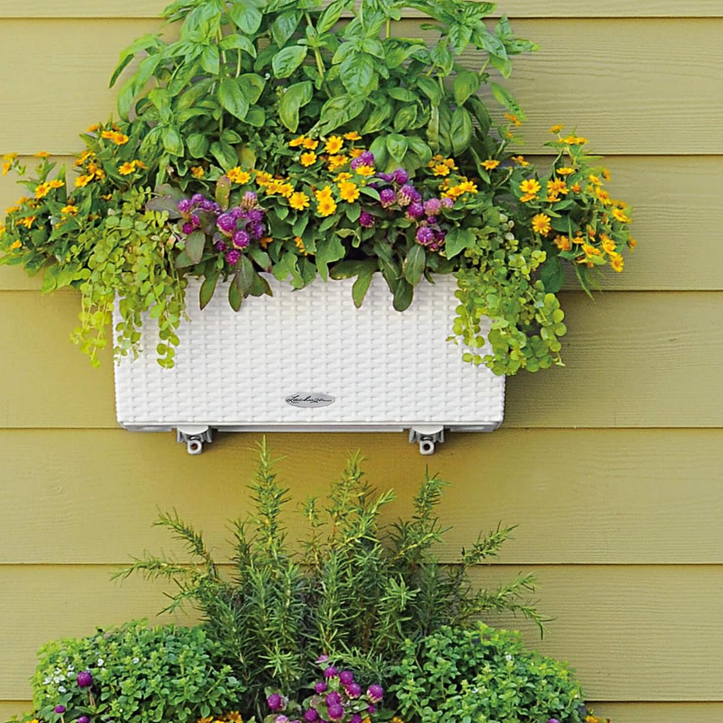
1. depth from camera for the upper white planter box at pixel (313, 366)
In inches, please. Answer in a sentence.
The camera sees the upper white planter box at pixel (313, 366) at a depth of 87 in.
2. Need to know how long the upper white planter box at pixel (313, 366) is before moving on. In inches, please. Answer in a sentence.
The estimated length of the upper white planter box at pixel (313, 366) is 20 in.
